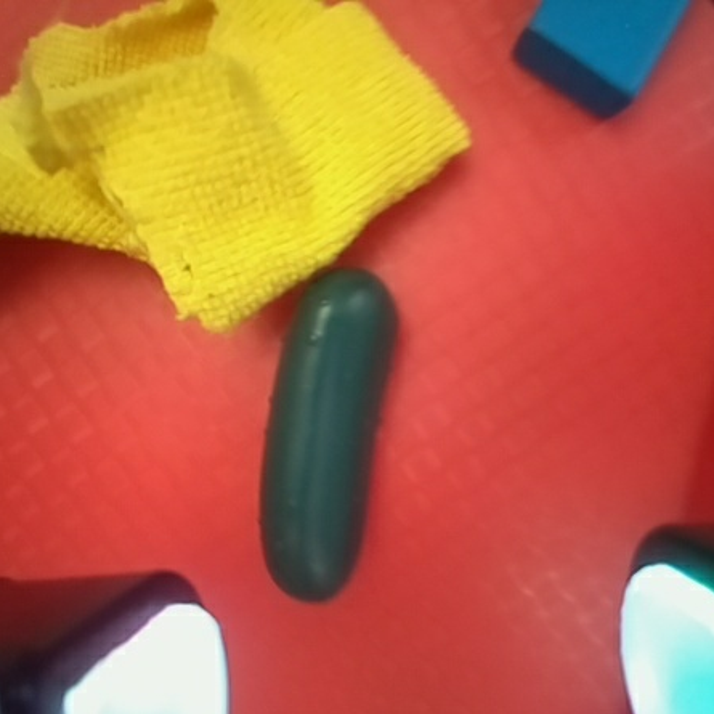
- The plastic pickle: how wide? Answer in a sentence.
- It's about 0.9 in across.
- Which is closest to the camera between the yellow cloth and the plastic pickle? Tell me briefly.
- Closer: the yellow cloth
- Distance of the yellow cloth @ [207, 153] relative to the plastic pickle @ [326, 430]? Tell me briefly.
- Looks like 2.3 in.
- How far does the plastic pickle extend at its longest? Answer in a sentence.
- I'd guess 3.0 in.
